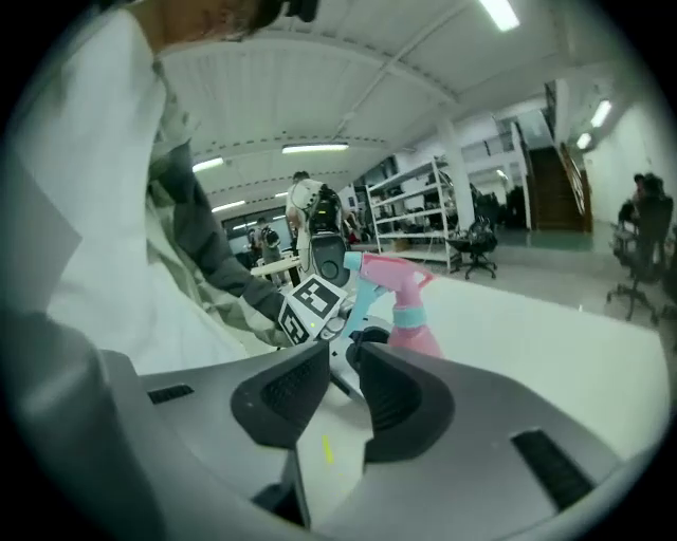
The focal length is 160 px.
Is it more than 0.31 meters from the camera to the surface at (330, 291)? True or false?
False.

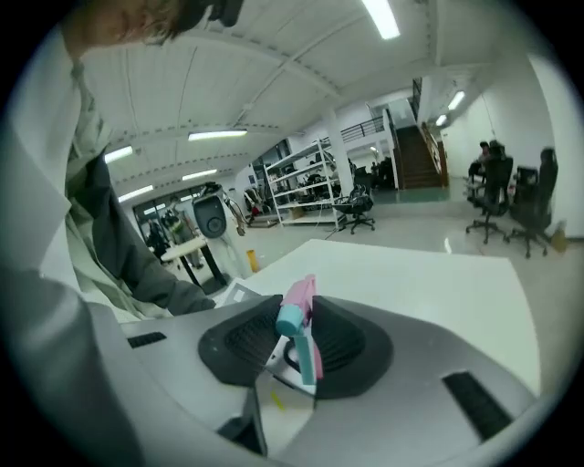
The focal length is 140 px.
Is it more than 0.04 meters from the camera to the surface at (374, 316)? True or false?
True.

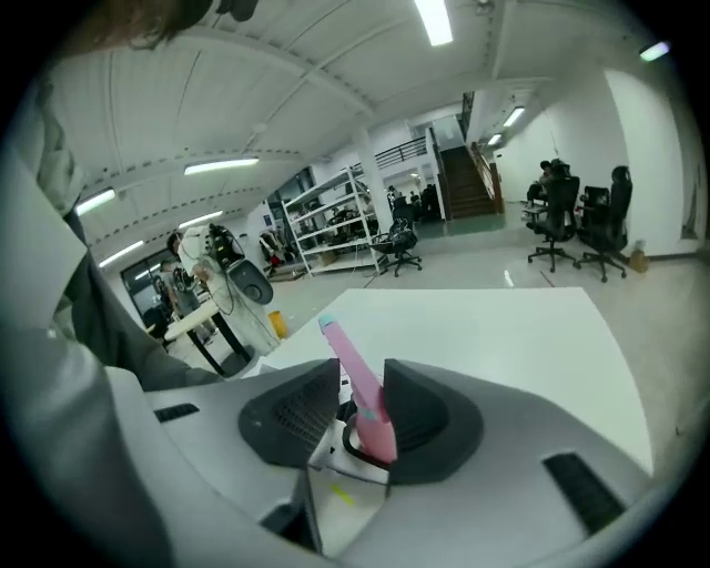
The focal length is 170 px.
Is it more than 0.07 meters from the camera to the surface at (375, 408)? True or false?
True.

